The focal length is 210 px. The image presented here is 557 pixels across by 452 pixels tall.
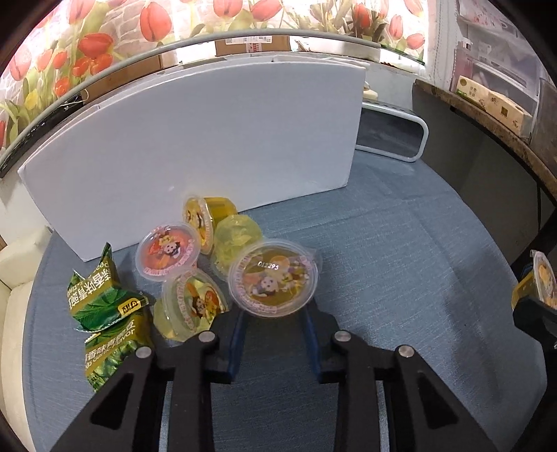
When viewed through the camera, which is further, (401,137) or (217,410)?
(401,137)

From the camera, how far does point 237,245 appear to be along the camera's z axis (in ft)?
0.418

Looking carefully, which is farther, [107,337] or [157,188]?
[157,188]

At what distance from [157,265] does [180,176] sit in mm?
65

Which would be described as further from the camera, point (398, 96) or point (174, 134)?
point (398, 96)

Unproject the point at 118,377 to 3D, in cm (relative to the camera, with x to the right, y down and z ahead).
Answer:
(-5.5, 4.8, 4.9)

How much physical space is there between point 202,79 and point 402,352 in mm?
166

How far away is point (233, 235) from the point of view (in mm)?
131

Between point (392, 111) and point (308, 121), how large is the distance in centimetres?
15.6

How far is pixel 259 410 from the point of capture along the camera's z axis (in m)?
0.089

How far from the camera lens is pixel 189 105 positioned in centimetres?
10.1

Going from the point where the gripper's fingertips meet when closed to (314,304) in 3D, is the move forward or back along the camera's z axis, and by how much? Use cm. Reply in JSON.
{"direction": "back", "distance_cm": 2.8}

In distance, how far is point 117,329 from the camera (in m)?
0.106

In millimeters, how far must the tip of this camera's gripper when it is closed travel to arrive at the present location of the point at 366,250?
79

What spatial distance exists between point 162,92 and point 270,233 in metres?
0.129

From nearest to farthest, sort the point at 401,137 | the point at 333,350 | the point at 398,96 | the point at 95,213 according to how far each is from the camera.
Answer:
the point at 333,350
the point at 95,213
the point at 401,137
the point at 398,96

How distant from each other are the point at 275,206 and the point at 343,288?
9.3 cm

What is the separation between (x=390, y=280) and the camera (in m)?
0.137

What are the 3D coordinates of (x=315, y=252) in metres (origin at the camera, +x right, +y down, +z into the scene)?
(0.030, 0.009, 0.155)

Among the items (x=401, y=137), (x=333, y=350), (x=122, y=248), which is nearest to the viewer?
(x=333, y=350)

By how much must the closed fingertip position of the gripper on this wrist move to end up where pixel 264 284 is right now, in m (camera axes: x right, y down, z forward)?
(-0.005, -0.012, -0.022)

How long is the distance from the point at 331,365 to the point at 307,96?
0.507 feet

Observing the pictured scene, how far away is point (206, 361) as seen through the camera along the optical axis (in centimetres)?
7.0

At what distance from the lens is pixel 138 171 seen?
12.0 cm

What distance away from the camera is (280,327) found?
0.121 meters

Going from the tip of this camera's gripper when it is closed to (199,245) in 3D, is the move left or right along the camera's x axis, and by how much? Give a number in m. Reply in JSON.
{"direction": "left", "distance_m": 0.046}

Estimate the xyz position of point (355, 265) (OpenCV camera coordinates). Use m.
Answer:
(0.059, 0.018, 0.147)
